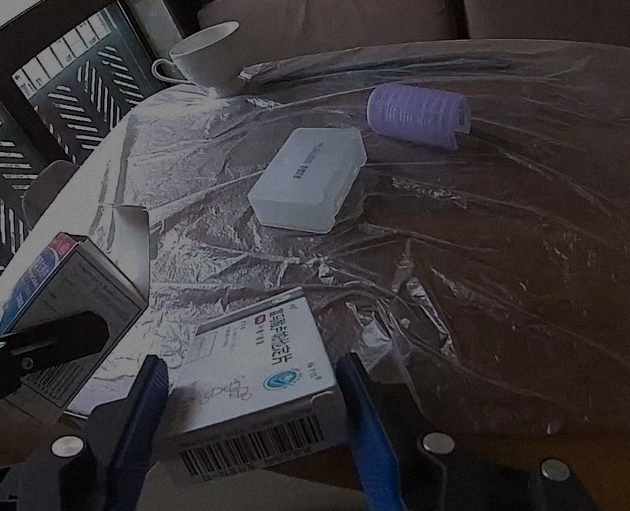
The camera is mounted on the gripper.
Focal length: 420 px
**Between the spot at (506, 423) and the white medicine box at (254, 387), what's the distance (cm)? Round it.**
About 12 cm.

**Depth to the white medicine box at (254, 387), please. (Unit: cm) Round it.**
About 10 cm.

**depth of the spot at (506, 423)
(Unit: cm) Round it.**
About 16 cm.

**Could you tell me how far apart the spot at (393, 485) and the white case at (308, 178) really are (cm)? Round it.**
About 21 cm.

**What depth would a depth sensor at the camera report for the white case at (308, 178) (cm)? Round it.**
About 26 cm.

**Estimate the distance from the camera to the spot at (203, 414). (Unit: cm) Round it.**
About 10 cm.

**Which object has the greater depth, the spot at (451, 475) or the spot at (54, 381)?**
The spot at (54, 381).

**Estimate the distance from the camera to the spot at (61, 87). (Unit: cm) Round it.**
About 121 cm.

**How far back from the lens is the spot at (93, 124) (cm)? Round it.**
About 136 cm.

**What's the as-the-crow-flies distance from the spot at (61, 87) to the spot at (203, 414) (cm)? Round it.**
About 155 cm.

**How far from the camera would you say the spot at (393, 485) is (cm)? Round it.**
About 7 cm.

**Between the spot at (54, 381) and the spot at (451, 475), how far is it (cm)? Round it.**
About 15 cm.

